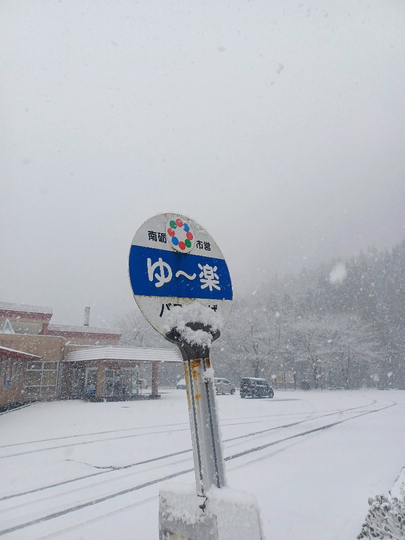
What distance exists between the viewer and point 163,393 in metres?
32.4

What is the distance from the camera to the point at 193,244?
8.46 ft

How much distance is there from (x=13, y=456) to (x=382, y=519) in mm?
7639

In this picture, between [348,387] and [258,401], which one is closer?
[258,401]

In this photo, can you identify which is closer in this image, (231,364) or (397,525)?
(397,525)

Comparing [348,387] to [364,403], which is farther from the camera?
[348,387]

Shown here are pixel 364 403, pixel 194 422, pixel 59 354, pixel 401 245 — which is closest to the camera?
pixel 194 422

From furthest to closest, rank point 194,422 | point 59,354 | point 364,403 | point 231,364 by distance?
point 231,364
point 59,354
point 364,403
point 194,422

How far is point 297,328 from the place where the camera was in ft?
148

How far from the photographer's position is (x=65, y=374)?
25.5m

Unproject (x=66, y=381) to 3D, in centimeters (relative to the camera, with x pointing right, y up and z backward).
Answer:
(-1019, -833, -2552)

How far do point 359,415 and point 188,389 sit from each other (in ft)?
48.9

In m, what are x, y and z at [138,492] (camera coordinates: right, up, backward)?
(-0.98, -3.44, -5.27)

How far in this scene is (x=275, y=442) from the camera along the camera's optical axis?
8.86 metres

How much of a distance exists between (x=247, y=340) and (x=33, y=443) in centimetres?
3845

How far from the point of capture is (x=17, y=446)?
880 cm

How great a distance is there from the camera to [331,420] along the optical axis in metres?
13.1

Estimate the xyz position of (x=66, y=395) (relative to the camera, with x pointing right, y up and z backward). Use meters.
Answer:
(-10.19, -9.36, -25.42)

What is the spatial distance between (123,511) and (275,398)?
23506 mm

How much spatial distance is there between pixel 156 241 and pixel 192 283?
40 cm

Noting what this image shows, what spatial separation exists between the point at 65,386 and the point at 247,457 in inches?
859

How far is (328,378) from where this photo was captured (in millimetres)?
46531

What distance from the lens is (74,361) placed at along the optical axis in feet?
81.8
